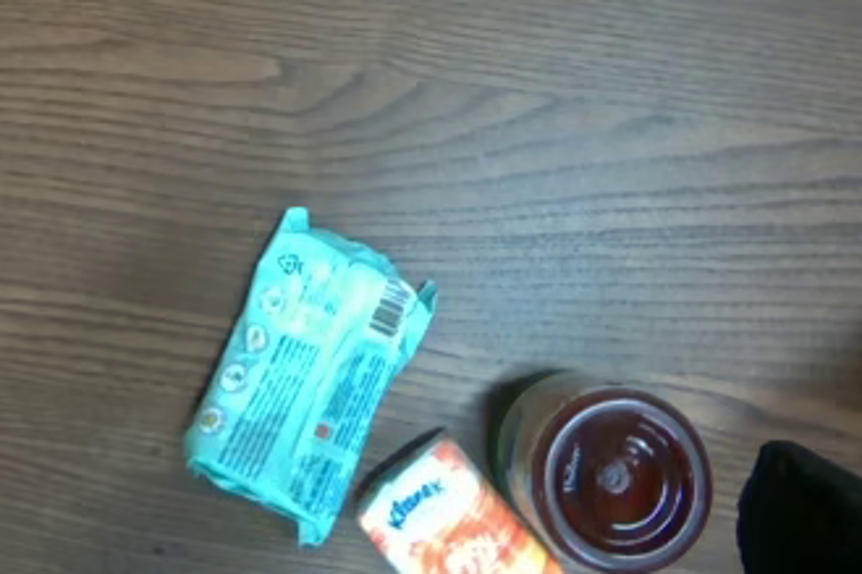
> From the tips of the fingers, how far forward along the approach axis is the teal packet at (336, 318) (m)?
That'd be 0.231 m.
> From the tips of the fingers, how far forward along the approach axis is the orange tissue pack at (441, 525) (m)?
That'd be 0.178 m.
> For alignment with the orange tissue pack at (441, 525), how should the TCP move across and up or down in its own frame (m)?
To line the gripper up with the orange tissue pack at (441, 525) in its own frame, it should move 0.044 m right and 0.208 m down.
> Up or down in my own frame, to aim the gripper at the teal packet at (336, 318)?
For pointing at the teal packet at (336, 318), the required vertical shift in the gripper's frame is down.
